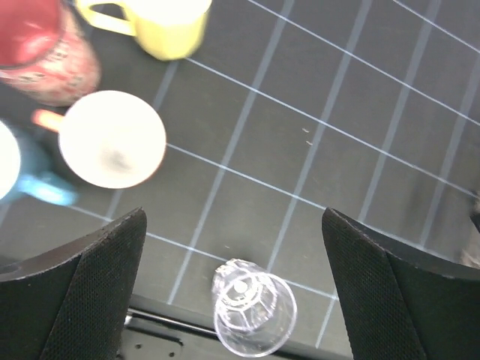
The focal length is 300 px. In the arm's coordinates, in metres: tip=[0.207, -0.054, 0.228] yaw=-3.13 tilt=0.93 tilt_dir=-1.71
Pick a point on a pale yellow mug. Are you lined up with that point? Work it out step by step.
Pale yellow mug: at (167, 28)
Going straight down, the gripper lands at: (199, 203)
Offset right in the image ≈ -0.038 m
Offset up in the image ≈ 0.155 m
Image right, in the arm's axes = (cos(yaw), sin(yaw)) = (cos(-3.13), sin(-3.13)) = (-1.000, -0.012)
Image up, in the arm's axes = (-sin(yaw), cos(yaw)) = (0.012, -1.000)
Move = offset right × image right + offset up × image up = -0.038 × (-1.000, -0.012) + 0.155 × (0.012, -1.000) = (0.040, -0.155) m
Target = tip + move = (0.207, -0.054) + (0.040, -0.155) = (0.247, -0.209) m
Length of the move = √(0.040² + (-0.155)²) = 0.160 m
Lined up (within 0.02 m)? 0.160 ≥ 0.02, so no
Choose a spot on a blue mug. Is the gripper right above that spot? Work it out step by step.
Blue mug: at (25, 174)
Going straight down, the gripper lands at: (199, 203)
Offset right in the image ≈ -0.152 m
Offset up in the image ≈ 0.028 m
Image right, in the arm's axes = (cos(yaw), sin(yaw)) = (cos(-3.13), sin(-3.13)) = (-1.000, -0.012)
Image up, in the arm's axes = (-sin(yaw), cos(yaw)) = (0.012, -1.000)
Move = offset right × image right + offset up × image up = -0.152 × (-1.000, -0.012) + 0.028 × (0.012, -1.000) = (0.152, -0.026) m
Target = tip + move = (0.207, -0.054) + (0.152, -0.026) = (0.359, -0.080) m
Length of the move = √(0.152² + (-0.026)²) = 0.154 m
Lined up (within 0.02 m)? 0.154 ≥ 0.02, so no
